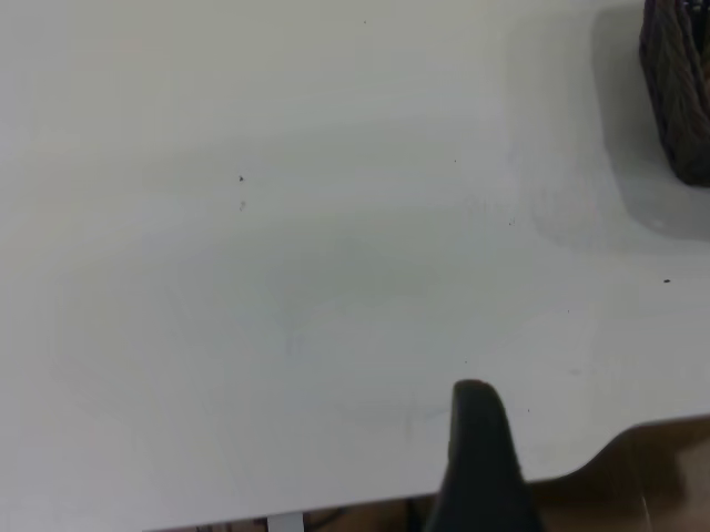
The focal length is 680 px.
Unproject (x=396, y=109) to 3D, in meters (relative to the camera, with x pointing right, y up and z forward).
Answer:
(0.025, 0.123, 0.507)

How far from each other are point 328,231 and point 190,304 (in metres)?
0.106

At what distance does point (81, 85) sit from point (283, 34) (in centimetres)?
15.9

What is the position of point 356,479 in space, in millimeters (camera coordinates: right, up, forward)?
(-4, -124, 410)

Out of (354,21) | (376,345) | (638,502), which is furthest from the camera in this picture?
(638,502)

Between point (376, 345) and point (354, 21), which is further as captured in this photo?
point (354, 21)

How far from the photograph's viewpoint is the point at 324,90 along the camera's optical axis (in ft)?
1.689

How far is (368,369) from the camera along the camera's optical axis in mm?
435

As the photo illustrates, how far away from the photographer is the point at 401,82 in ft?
1.692

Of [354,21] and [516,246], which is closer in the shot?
[516,246]

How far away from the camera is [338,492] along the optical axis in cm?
40.8

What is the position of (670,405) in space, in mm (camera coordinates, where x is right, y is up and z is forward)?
(190, -81, 423)

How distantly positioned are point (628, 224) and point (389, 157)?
0.562ft

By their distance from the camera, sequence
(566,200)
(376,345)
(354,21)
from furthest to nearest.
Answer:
1. (354,21)
2. (566,200)
3. (376,345)

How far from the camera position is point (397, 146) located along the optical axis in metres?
0.495

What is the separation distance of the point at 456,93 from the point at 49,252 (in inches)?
12.31

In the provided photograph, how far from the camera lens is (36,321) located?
453mm

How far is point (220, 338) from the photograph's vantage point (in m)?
0.445

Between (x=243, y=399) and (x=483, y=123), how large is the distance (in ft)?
0.856

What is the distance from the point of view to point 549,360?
43.4 centimetres

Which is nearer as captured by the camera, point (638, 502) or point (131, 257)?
point (131, 257)

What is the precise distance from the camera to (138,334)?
17.64 inches

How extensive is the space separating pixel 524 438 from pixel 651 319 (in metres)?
0.116
